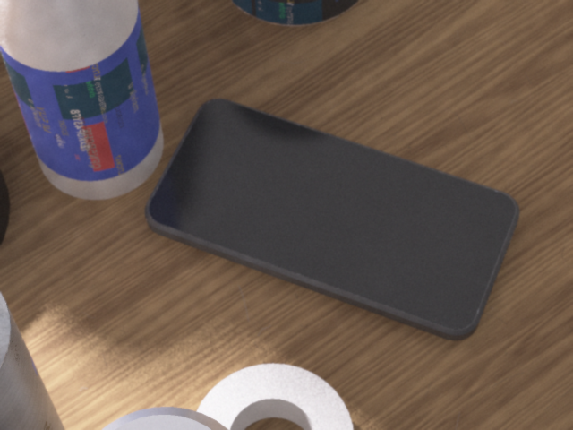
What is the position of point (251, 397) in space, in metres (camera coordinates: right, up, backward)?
(-0.013, -0.068, -0.489)

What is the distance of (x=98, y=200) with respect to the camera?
557 millimetres

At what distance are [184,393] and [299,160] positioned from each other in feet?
0.366

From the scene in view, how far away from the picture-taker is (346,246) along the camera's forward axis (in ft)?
1.748

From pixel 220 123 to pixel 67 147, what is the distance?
7.3cm

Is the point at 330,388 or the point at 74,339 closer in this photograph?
the point at 330,388

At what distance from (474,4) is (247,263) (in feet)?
0.559

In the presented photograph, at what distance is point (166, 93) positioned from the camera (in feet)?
1.916

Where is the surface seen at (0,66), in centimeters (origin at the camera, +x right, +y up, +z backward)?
(-12.9, 6.7, -59.4)

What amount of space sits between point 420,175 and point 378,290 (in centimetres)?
5.7

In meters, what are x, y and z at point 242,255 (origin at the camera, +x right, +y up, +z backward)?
(-0.018, -0.016, -0.533)

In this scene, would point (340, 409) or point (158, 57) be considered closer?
point (340, 409)

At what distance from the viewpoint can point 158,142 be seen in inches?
21.93

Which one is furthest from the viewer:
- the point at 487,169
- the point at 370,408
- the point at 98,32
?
the point at 487,169

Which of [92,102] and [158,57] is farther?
[158,57]

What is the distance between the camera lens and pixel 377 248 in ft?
1.745

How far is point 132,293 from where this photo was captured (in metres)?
0.534

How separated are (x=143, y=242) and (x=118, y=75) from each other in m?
0.082

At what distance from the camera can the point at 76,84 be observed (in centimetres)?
48.6

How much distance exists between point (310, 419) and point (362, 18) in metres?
0.205

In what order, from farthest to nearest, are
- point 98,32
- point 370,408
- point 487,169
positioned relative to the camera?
point 487,169, point 370,408, point 98,32

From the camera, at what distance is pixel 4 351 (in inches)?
14.91

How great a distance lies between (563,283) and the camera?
531mm
